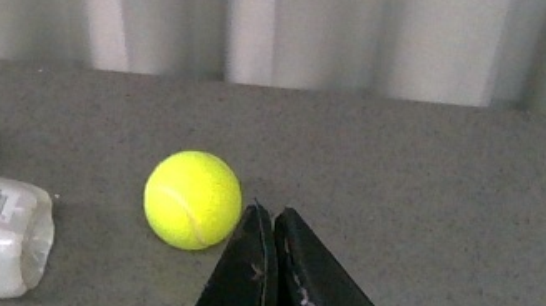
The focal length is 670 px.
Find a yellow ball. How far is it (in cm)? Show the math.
Pixel: (192, 198)
Opposite edges: (143, 200), (240, 200)
Size in the image = 240 - 143 = 97 px
Physical size ≈ 6.7 cm
Distance from the camera = focal length × physical size / size in the image = 670 × 6.7 / 97 = 46.3 cm
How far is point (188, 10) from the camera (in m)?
0.662
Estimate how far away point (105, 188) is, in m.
0.532
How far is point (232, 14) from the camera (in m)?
0.639
